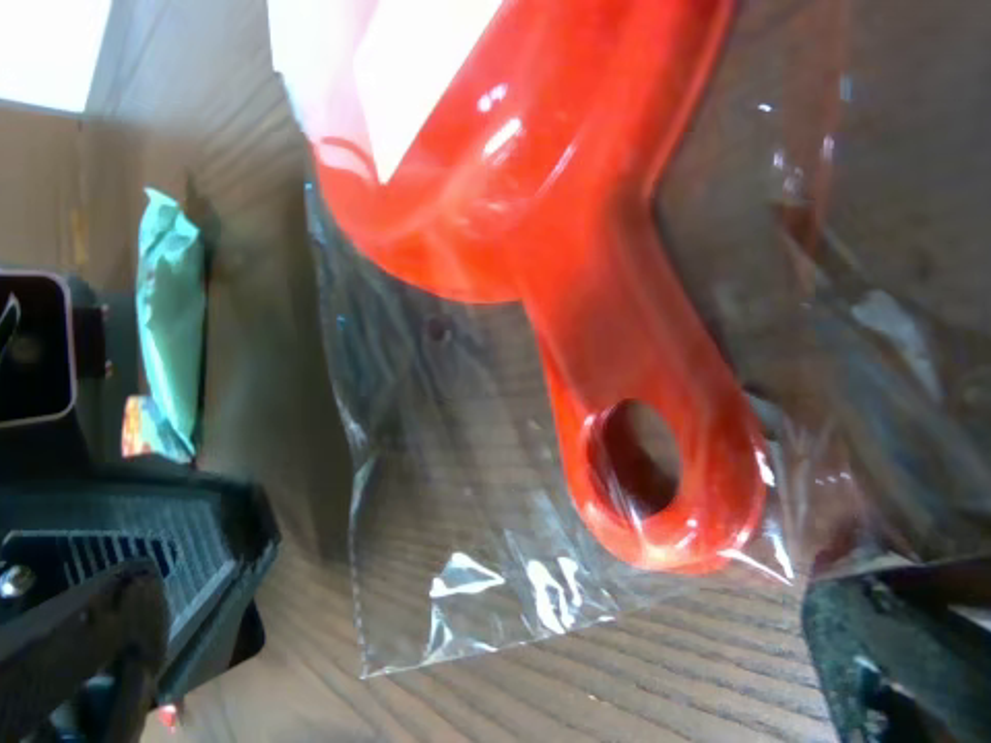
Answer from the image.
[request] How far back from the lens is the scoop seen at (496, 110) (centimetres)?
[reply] Approximately 12.6 cm.
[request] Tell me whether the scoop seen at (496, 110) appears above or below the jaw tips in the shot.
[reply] In the shot, the scoop seen at (496, 110) is above the jaw tips.
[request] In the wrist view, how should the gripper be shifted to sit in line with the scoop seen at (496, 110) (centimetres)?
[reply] Adjust 0.3 cm to the right and 6.3 cm up.
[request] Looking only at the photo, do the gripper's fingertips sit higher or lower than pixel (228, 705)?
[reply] In the photo, the gripper's fingertips appear higher than pixel (228, 705).
